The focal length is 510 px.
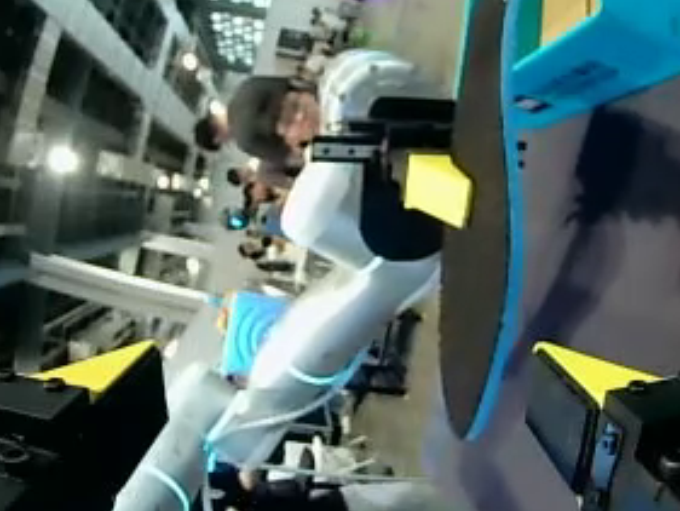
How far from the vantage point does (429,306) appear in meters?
3.347

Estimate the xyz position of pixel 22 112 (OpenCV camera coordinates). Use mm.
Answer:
(-3838, -1551, 5102)

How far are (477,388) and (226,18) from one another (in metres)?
8.344

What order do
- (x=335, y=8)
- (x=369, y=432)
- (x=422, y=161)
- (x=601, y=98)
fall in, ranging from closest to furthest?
(x=422, y=161) → (x=601, y=98) → (x=369, y=432) → (x=335, y=8)

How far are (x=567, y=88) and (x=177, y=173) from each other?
25.526 ft

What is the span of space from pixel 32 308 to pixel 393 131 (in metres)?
7.216

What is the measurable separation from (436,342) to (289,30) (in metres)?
5.612

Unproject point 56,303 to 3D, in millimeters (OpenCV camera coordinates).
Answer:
(-4059, 845, 6562)

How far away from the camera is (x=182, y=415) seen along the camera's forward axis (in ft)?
1.897

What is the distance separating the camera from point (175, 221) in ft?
25.121

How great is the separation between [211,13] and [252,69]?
1.182 metres

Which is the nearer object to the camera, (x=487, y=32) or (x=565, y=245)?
(x=487, y=32)

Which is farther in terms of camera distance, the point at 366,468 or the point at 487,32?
the point at 366,468

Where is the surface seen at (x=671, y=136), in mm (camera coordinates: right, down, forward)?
(336, -106, 427)

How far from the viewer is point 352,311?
0.525 meters

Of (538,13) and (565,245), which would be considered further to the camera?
(538,13)

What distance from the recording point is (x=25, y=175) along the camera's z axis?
5.569 m

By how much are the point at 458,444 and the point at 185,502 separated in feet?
1.626

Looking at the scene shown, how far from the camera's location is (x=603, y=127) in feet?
1.798

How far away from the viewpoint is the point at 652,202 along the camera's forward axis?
1.486 feet

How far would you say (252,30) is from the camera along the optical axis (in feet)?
24.370

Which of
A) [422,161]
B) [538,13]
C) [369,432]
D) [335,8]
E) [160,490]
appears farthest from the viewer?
[335,8]

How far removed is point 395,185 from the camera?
33.1 cm
